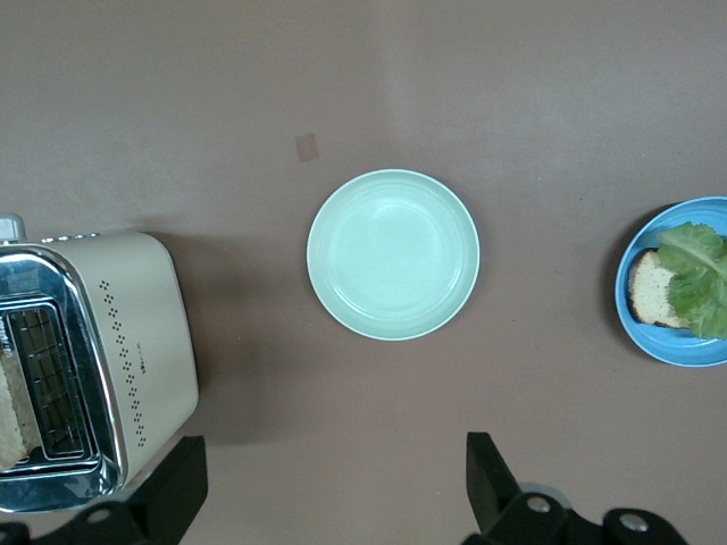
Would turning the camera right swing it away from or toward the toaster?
Away from

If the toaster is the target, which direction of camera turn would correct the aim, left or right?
Left

